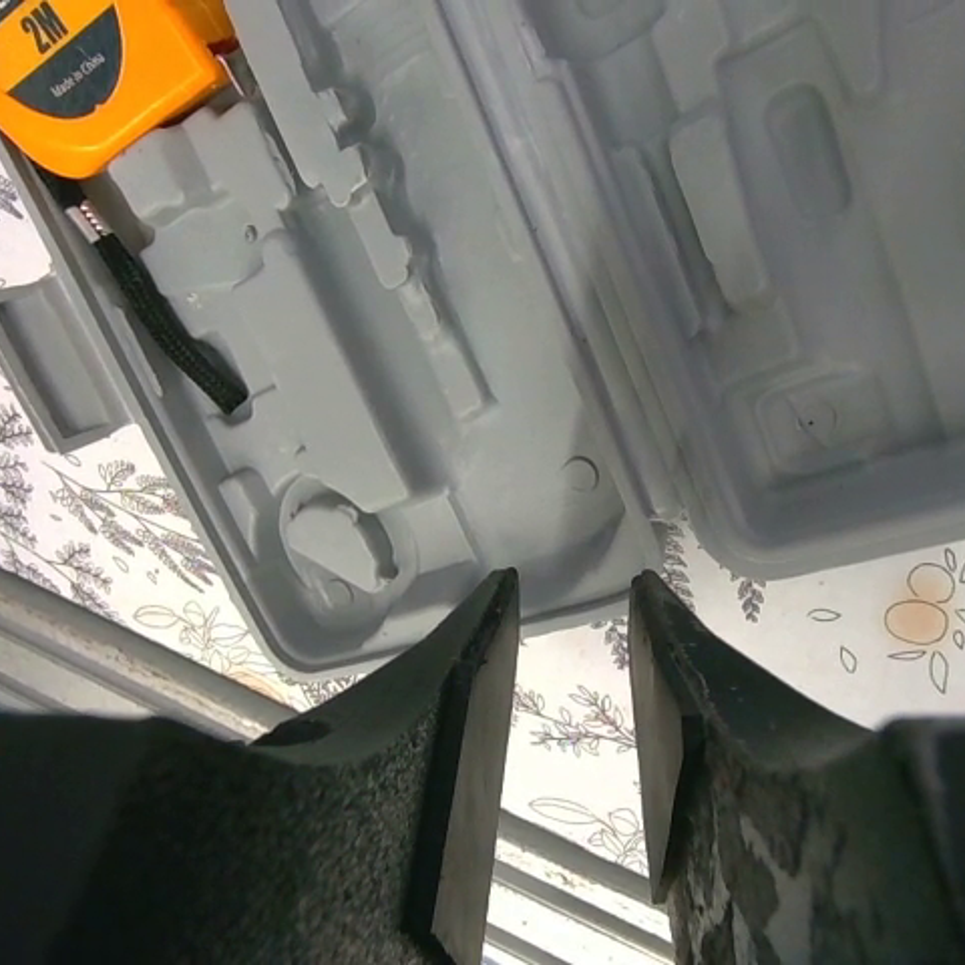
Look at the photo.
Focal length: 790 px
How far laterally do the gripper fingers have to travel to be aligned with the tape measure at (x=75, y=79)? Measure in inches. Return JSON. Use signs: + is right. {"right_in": -4.2}
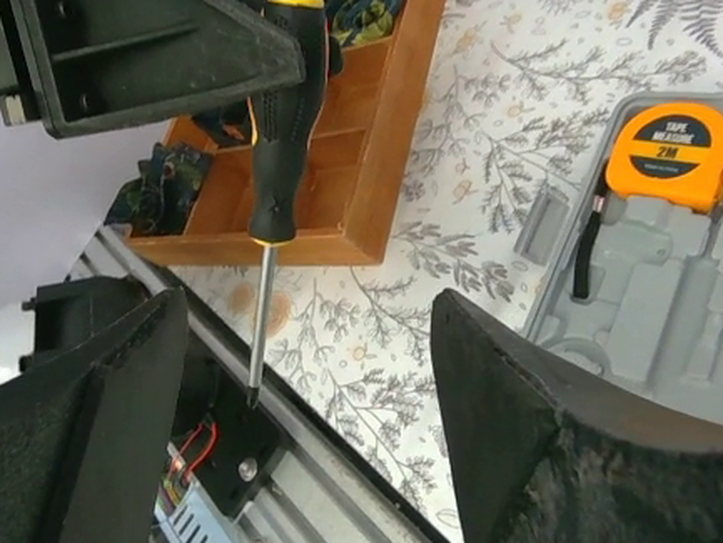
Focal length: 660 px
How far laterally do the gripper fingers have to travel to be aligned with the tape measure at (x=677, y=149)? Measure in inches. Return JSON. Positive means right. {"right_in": 7.7}
